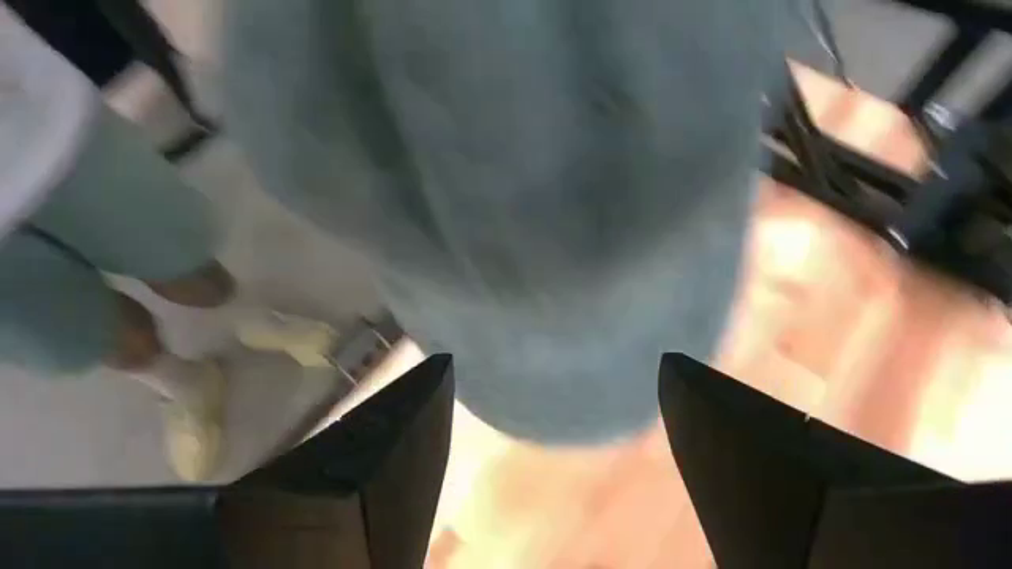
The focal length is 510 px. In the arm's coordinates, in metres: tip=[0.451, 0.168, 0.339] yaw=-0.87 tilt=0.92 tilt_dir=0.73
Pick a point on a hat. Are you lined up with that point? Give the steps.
Hat: pixel (506, 206)
Spot straight below the gripper: (546, 540)
Error right in the picture ≈ -0.012 m
Error up in the picture ≈ 0.026 m
Picture right, in the arm's axes = (cos(yaw), sin(yaw)) = (cos(-0.87), sin(-0.87)) = (0.645, -0.764)
Picture up, in the arm's axes = (-sin(yaw), cos(yaw)) = (0.764, 0.645)
Move = error right * picture right + error up * picture up = -0.012 * (0.645, -0.764) + 0.026 * (0.764, 0.645) = (0.012, 0.026) m
New position = tip + move = (0.451, 0.168) + (0.012, 0.026) = (0.463, 0.194) m
Length of the move = sqrt(0.012^2 + 0.026^2) = 0.029 m
Lined up (within 0.02 m)? 0.029 >= 0.02, so no
